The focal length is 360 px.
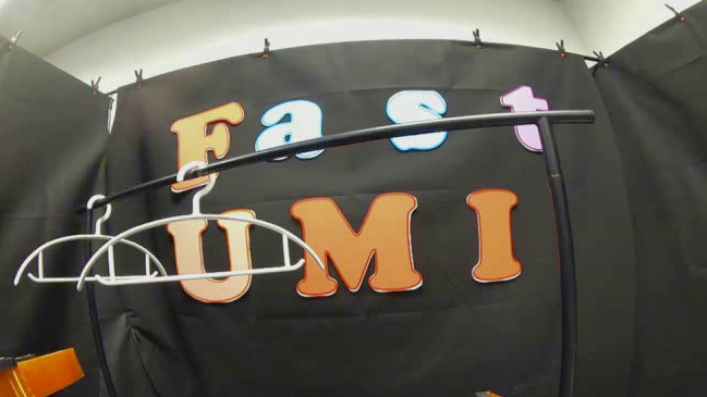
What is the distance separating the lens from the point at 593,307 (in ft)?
3.066

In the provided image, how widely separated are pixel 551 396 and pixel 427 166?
3.335 feet

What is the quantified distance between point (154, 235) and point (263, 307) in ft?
1.677

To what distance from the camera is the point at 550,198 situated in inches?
41.38

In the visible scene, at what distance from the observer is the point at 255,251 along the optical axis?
1.080 m

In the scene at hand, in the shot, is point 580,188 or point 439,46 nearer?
point 580,188

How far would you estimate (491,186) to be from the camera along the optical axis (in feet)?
3.508

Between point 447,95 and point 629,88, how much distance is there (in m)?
0.785

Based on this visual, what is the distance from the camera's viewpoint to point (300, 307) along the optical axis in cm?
104.8

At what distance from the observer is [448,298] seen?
3.326 ft

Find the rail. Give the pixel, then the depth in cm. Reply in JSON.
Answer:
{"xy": [356, 139], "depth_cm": 46.5}

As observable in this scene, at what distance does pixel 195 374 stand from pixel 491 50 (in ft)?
5.909

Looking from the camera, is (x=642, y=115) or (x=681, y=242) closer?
(x=681, y=242)

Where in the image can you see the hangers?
[193,252]

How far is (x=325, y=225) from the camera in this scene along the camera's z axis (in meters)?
1.060

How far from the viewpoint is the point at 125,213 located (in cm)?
111.5

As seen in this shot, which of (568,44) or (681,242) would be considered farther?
(568,44)

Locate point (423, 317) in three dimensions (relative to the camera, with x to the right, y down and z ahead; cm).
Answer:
(21.6, 41.5, 101.0)

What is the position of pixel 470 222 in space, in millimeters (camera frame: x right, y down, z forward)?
(364, 78, 1050)
